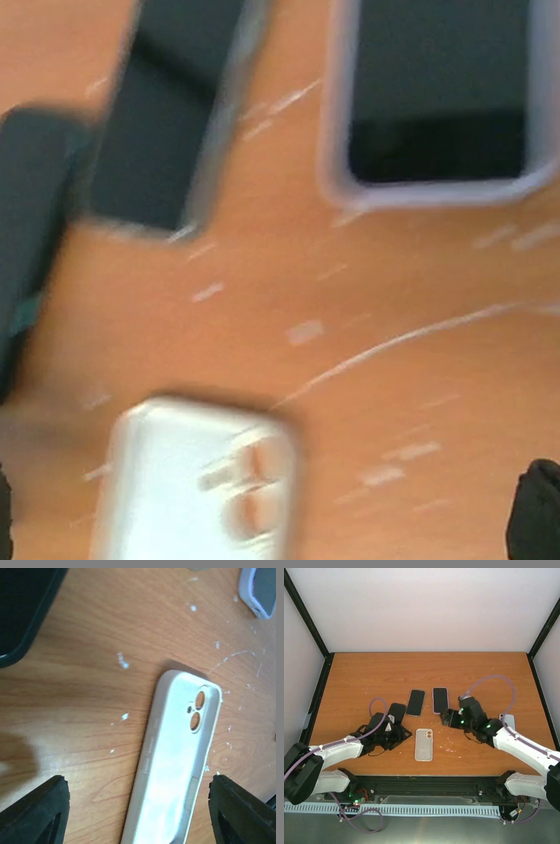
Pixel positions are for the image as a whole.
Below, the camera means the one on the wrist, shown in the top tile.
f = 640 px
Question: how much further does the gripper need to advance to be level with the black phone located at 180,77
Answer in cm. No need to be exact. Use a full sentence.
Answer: The axial distance from the jaws to the black phone located at 180,77 is 22 centimeters.

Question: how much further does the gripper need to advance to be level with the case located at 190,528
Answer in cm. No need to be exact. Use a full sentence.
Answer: The axial distance from the jaws to the case located at 190,528 is 10 centimeters.

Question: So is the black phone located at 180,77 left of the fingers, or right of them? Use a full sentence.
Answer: The lateral correction needed for the black phone located at 180,77 is to the left.

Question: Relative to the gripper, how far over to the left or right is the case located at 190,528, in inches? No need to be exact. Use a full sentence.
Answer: The lateral move that lines the hand up with the case located at 190,528 is 1 inch left.

